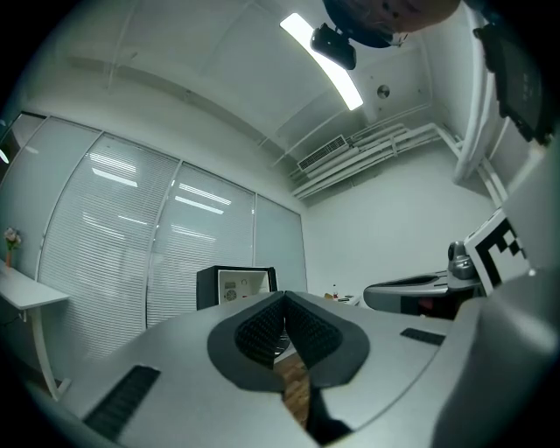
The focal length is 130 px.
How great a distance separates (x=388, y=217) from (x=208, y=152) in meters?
2.761

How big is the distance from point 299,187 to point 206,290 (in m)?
2.299

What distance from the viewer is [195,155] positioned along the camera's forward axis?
4.512 feet

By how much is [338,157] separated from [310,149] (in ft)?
2.314

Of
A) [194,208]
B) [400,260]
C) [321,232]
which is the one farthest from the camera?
[321,232]

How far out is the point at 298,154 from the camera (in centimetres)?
242.4

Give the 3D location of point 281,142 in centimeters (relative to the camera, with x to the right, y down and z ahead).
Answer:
(0.3, -149.3, 215.5)

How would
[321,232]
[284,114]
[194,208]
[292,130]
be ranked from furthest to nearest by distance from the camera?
[321,232] → [292,130] → [284,114] → [194,208]

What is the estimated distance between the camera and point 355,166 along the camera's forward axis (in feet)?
6.294

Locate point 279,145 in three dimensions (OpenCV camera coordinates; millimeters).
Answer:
(-29, -1452, 2207)

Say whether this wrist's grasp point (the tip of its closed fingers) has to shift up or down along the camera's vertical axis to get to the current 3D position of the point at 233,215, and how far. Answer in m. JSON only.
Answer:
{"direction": "up", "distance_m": 0.163}

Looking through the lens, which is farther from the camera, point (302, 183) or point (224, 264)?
point (302, 183)

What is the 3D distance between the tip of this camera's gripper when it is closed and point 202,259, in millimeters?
1334

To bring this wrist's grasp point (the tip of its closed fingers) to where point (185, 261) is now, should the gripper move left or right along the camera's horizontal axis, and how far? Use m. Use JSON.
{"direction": "left", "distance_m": 0.889}

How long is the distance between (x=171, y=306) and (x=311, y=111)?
2979mm

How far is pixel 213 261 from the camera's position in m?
1.232

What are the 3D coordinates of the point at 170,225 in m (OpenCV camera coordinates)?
(-1.034, 0.007, 1.017)

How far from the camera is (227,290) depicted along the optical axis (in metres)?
0.829

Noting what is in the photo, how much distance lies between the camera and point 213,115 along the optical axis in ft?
5.652

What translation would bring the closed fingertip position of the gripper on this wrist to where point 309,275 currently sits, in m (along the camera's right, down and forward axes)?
(0.489, 0.842, 2.105)

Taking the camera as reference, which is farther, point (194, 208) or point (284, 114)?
point (284, 114)

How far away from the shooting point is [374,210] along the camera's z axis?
6.170 ft

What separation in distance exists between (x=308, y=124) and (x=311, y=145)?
458 mm

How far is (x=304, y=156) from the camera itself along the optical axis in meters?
2.477

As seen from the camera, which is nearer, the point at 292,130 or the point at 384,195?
the point at 384,195

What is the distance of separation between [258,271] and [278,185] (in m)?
1.882

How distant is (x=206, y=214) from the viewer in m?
1.320
